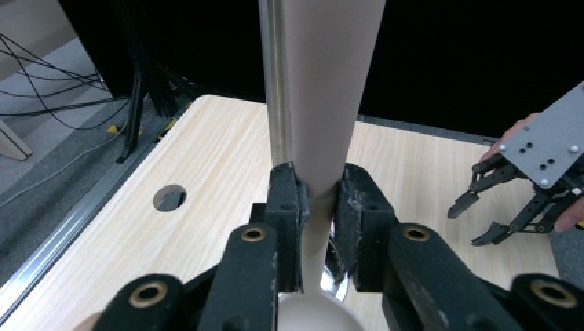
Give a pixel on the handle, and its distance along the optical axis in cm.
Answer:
[321,104], 7.0 cm

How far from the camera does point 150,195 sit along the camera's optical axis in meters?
0.45

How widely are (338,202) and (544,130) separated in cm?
26.8

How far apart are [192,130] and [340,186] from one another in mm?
487

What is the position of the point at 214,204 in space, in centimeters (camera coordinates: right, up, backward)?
(-11.3, -5.6, -43.2)

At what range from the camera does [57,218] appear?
1.13 meters

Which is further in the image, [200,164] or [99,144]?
[99,144]

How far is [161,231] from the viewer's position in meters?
0.41

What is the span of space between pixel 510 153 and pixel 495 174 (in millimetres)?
58

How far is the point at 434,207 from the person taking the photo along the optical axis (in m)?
0.42

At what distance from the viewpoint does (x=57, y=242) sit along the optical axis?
41.67 inches

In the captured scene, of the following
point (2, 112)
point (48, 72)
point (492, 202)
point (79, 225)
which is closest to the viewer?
point (492, 202)

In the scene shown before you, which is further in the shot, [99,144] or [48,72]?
[48,72]

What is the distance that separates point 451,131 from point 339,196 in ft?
4.27

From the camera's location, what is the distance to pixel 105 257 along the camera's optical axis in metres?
0.38

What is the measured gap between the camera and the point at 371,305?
34.0 centimetres

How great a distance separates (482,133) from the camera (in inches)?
45.10

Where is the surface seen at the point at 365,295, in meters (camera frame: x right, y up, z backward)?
(0.085, -0.151, -0.346)

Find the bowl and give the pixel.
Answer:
(320, 317)
